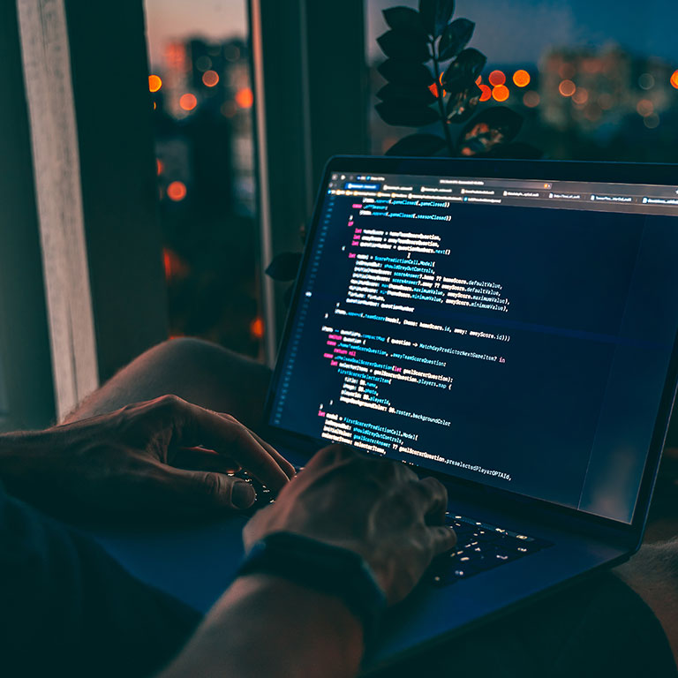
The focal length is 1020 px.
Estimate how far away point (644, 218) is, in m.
0.733
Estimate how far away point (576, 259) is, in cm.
75.5
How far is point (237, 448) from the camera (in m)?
0.778
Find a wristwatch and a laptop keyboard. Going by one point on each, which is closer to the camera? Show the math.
Wristwatch: at (320, 572), depth ≈ 58.7 cm
Laptop keyboard: at (467, 547), depth ≈ 70.3 cm
Depths: 58.7 < 70.3
Answer: wristwatch
